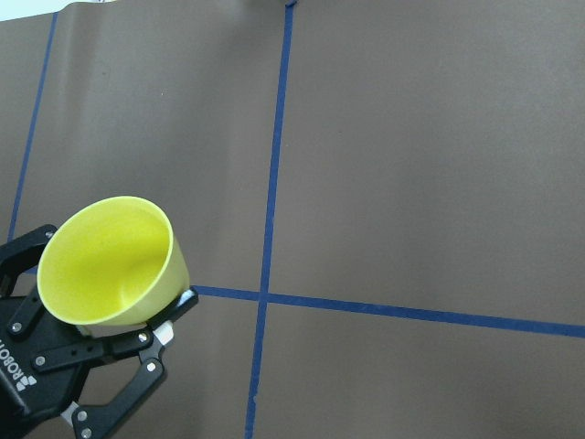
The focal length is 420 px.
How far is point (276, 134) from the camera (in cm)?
48.7
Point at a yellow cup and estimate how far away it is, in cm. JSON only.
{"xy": [112, 267], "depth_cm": 29.2}
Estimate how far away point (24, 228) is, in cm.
59.4
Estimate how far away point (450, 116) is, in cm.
42.5
